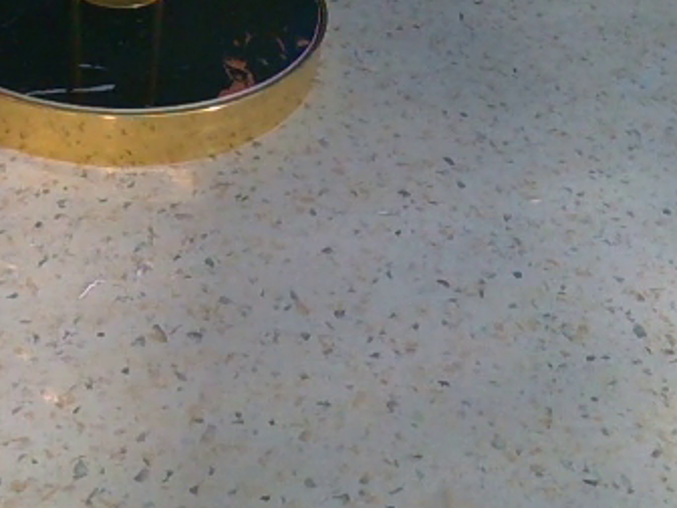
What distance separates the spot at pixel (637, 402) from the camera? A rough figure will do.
22 cm.
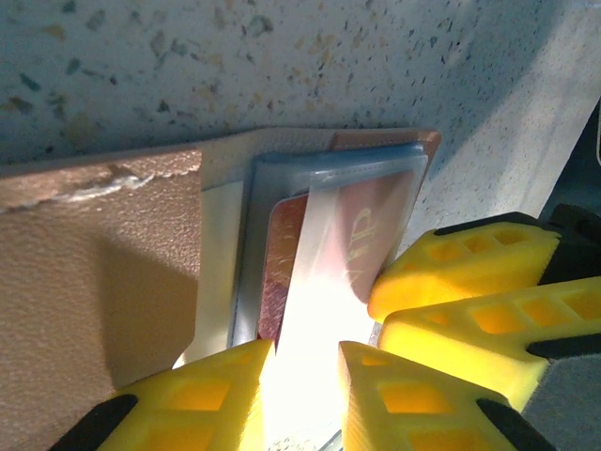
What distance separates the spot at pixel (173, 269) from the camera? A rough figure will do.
7 cm.
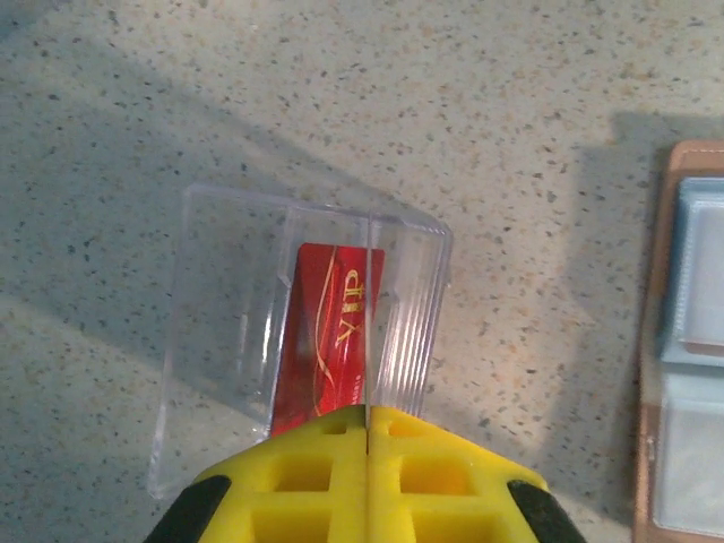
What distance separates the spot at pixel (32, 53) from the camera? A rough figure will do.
20 cm.
